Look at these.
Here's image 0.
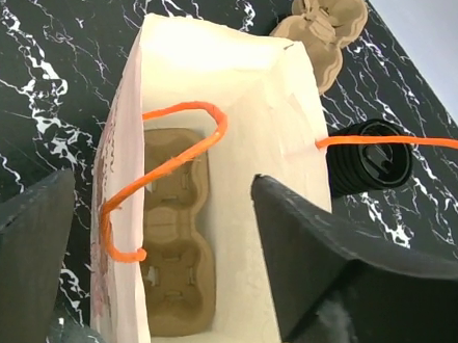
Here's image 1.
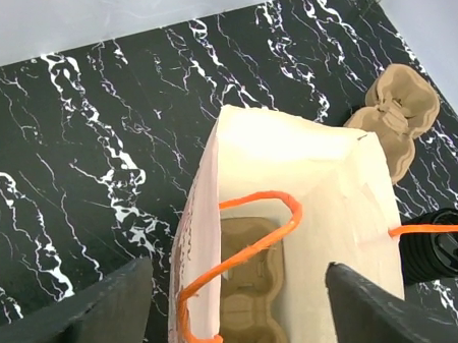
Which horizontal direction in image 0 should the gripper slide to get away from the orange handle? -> left
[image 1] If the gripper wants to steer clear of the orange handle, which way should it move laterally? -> left
